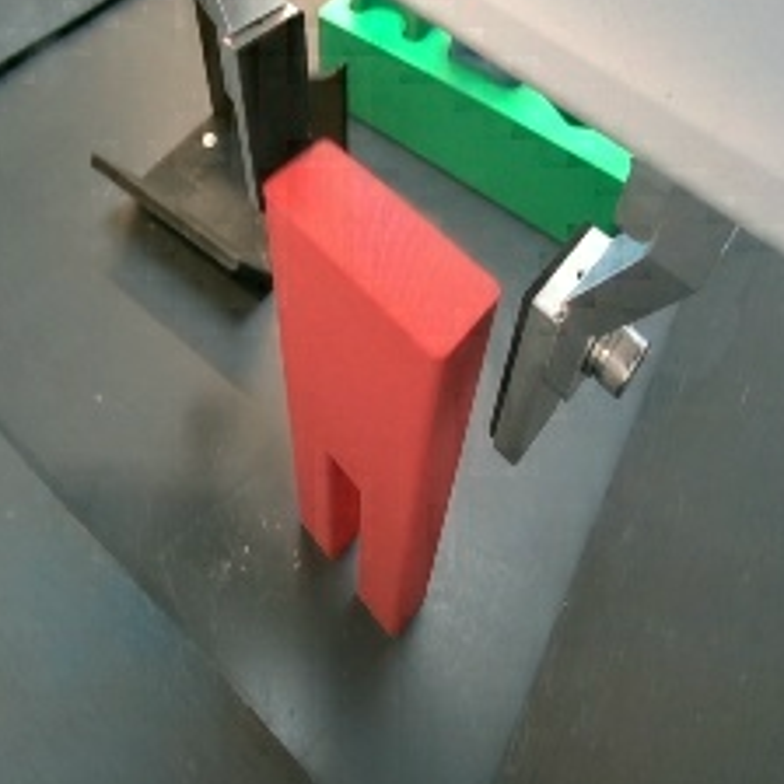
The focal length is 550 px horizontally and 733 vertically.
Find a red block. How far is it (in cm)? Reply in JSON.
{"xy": [386, 323], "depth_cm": 12.9}
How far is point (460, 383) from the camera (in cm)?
13.8
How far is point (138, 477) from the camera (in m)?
0.28
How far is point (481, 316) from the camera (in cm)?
12.7
